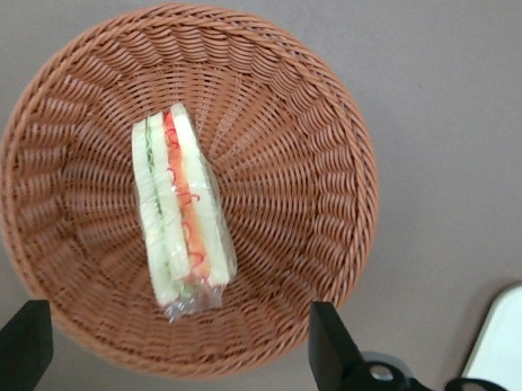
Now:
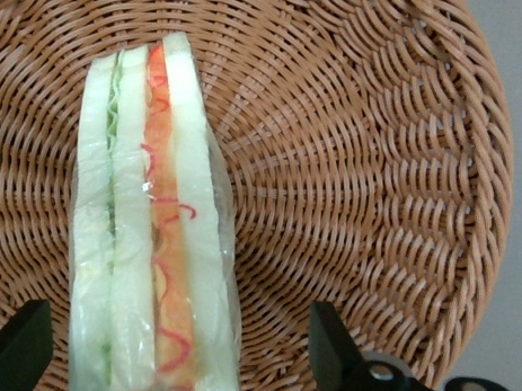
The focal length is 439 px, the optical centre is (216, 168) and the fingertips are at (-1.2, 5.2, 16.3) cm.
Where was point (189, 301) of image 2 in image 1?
[201, 237]
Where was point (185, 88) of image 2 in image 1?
[186, 134]
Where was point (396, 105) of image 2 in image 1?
[310, 122]
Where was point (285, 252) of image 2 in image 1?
[262, 218]
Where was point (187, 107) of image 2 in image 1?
[188, 145]
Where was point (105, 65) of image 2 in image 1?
[140, 127]
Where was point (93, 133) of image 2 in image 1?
[141, 166]
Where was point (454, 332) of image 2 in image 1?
[360, 246]
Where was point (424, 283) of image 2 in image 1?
[343, 222]
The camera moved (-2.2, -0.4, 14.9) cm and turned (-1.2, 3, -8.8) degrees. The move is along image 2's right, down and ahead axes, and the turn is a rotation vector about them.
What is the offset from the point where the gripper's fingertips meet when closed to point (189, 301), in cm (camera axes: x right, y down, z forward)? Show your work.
Same point in image 1: (201, 237)
Lens distortion: small
Without the rotation = (201, 237) rotated by (1.2, -3, 8.8) degrees = (168, 223)
Parallax in y = 223 - 301 = -78 px
Pixels from centre = 223 - 168 = 55 px
Depth = (focal length · move down - pixels from centre · move ahead) / parallax = (439 · (-0.4) - 55 · 14.9) / (-78) = (-175.6 - 819.5) / (-78) = -995.1 / (-78) = 12.8 cm
Right of the camera = (x - centre x) · depth / focal length = (189 - 216) · 12.8 / 439 = -0.8 cm
Down from the camera = (y - centre y) · depth / focal length = (301 - 168) · 12.8 / 439 = 3.9 cm
From the fingertips = (right, down, depth) - fingertips = (-0.8, 3.9, 12.8) - (-1.2, 5.2, 16.3) = (0.4, -1.3, -3.5) cm
Between the fingers? no
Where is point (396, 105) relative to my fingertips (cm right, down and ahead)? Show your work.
Same point in image 1: (310, 122)
Lens distortion: small
Without the rotation = (310, 122) rotated by (1.2, -3, 8.8) degrees = (293, 126)
Parallax in x = 293 - 396 = -103 px
Pixels from centre = 293 - 216 = 77 px
Depth = (focal length · move right - pixels from centre · move ahead) / parallax = (439 · (-2.2) - 77 · 14.9) / (-103) = (-965.8 - 1147.3) / (-103) = -2113.1 / (-103) = 20.5 cm
Right of the camera = (x - centre x) · depth / focal length = (396 - 216) · 20.5 / 439 = 8.4 cm
Down from the camera = (y - centre y) · depth / focal length = (105 - 168) · 20.5 / 439 = -2.9 cm
From the fingertips = (right, down, depth) - fingertips = (8.4, -2.9, 20.5) - (-1.2, 5.2, 16.3) = (9.6, -8.1, 4.2) cm
Between the fingers? no
